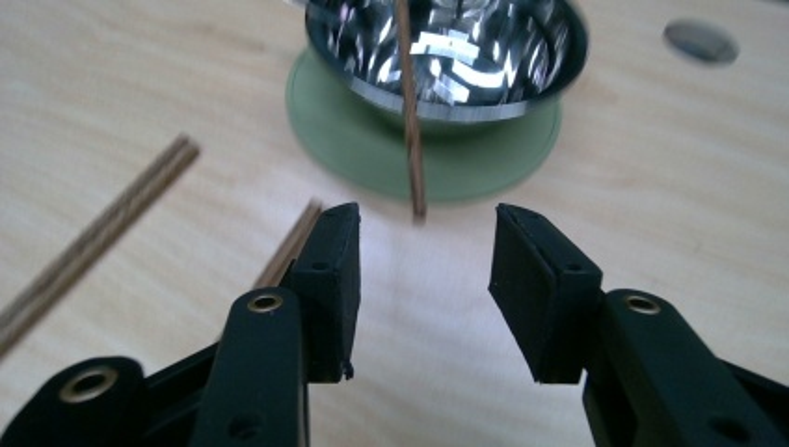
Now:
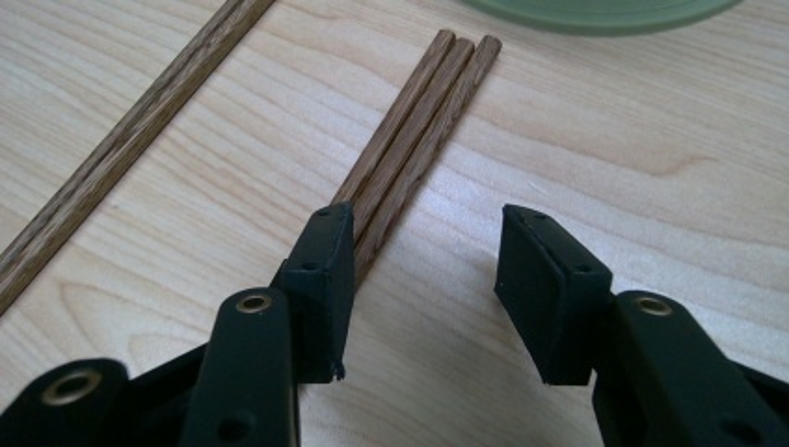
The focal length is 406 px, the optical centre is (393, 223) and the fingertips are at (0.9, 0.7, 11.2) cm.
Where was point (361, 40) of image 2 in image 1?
[255, 201]
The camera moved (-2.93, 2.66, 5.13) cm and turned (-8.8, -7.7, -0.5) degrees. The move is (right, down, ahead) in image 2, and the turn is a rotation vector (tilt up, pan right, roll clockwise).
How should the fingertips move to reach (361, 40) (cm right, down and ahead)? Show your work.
Same point in image 1: (255, 201)
Lens distortion: small
Corrected for the turn = (255, 201) rotated by (8.8, 7.7, 0.5) degrees = (312, 138)
Shift in y = 138 − 40 = 98 px
Pixels from centre = 138 − 223 = -85 px
Depth = (focal length × move down − pixels from centre × move ahead) ÷ shift = (406 × 2.66 − (-85) × 5.13) ÷ 98 = (1079.96 − (-436.05)) ÷ 98 = 1516.01 ÷ 98 = 15.5 cm
Right of the camera = (x − centre x) × depth ÷ focal length = (361 − 393) × 15.5 ÷ 406 = -1.2 cm
Down from the camera = (y − centre y) × depth ÷ focal length = (40 − 223) × 15.5 ÷ 406 = -7.0 cm
Offset = (right, down, depth) − fingertips = (-1.2, -7.0, 15.5) − (0.9, 0.7, 11.2) = (-2.1, -7.7, 4.3) cm
Between the fingers? no
